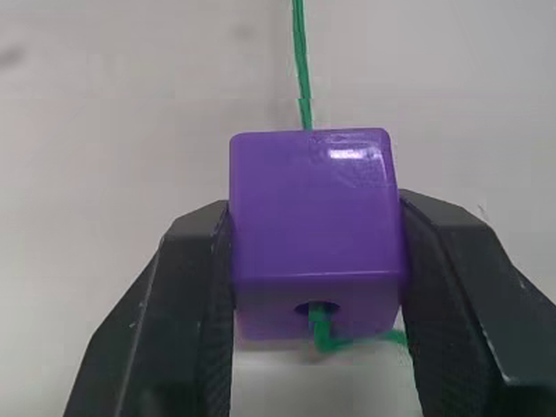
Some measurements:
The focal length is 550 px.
Q: What distance separates the purple block from the camera? A rough figure will do.
A: 4 in
Q: I'm about to grab the purple block. How wide is it? A rough figure will do.
A: 1 in
